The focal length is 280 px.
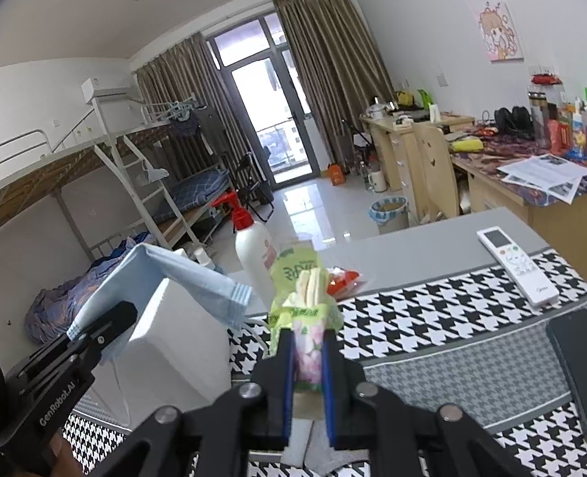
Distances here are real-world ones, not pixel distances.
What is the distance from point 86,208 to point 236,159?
2134 mm

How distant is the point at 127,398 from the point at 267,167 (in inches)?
154.07

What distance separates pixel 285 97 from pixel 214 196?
1.694m

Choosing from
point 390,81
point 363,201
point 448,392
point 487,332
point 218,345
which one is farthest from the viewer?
point 390,81

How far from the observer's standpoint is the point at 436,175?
1.032m

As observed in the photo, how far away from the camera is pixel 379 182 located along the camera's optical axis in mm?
2646

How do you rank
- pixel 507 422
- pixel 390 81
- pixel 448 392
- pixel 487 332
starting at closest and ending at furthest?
1. pixel 507 422
2. pixel 448 392
3. pixel 487 332
4. pixel 390 81

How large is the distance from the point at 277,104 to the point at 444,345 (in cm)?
390.9

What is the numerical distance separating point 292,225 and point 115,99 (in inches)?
121.15

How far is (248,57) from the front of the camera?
3280 mm

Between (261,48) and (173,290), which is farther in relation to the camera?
(261,48)

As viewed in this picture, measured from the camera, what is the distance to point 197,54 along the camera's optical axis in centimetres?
309.4

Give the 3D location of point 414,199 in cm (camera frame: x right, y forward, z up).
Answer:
(81.5, 173.8, 27.7)

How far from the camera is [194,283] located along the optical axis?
174 mm

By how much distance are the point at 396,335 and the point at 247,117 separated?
392.6cm

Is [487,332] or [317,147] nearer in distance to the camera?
[487,332]

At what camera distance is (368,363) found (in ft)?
0.935

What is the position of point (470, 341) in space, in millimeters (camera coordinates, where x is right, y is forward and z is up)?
(201, 251, -113)

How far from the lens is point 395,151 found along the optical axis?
1.876m

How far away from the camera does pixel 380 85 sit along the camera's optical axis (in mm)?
3086

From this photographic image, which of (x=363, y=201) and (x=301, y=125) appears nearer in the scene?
(x=363, y=201)

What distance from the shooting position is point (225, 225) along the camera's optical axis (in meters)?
3.405

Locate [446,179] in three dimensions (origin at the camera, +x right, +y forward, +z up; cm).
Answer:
(57.8, 93.2, 23.8)
